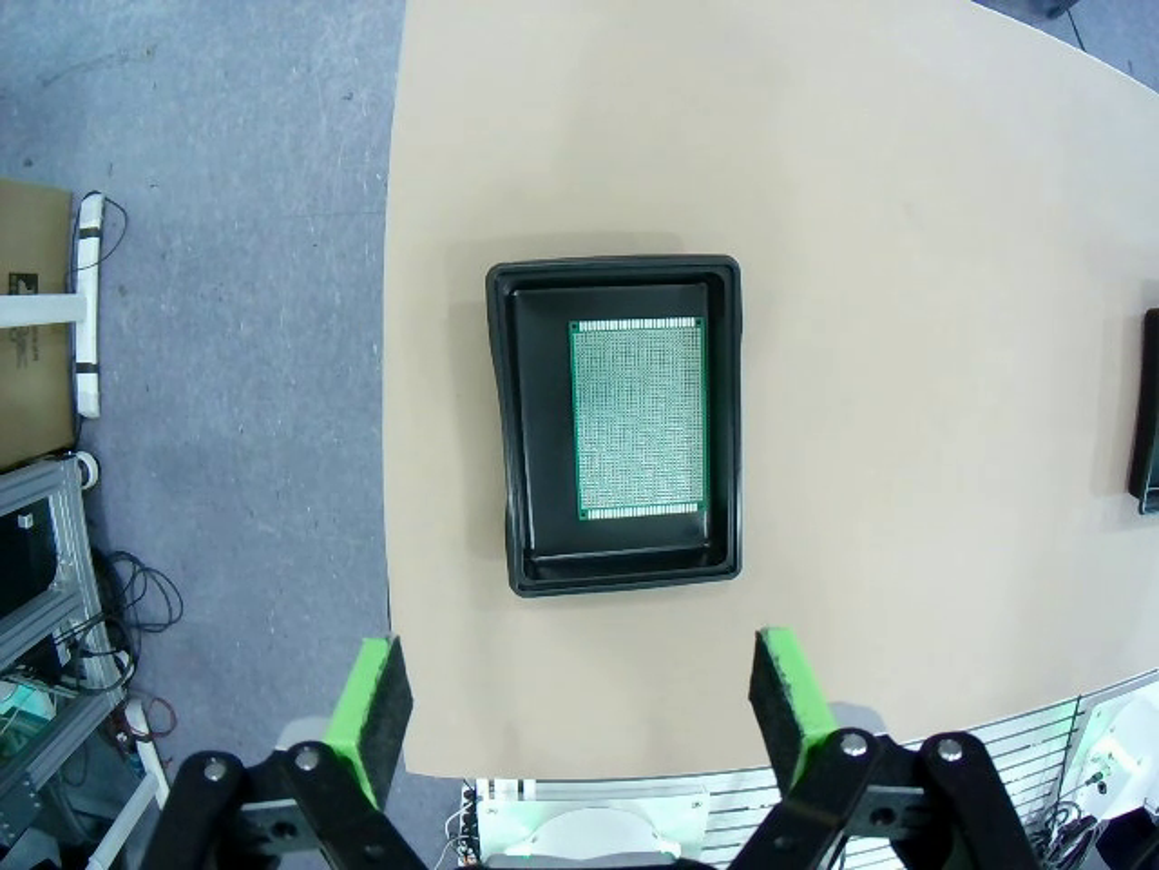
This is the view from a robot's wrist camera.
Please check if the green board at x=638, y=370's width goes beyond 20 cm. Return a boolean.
False

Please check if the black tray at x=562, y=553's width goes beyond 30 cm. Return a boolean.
False

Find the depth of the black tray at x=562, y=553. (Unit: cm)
40.0 cm.

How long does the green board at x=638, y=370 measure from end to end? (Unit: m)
0.119 m.

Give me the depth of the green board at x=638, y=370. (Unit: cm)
38.1 cm.

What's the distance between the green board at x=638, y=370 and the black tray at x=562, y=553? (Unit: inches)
4.8 in.

